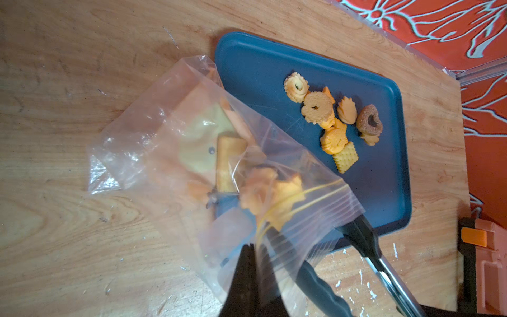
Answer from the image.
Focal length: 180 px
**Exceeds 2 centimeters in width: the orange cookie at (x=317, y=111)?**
yes

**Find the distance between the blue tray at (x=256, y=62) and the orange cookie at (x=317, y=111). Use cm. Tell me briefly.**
roughly 10.3 centimeters

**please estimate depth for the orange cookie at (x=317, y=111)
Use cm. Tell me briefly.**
Maybe 24.5 centimeters.

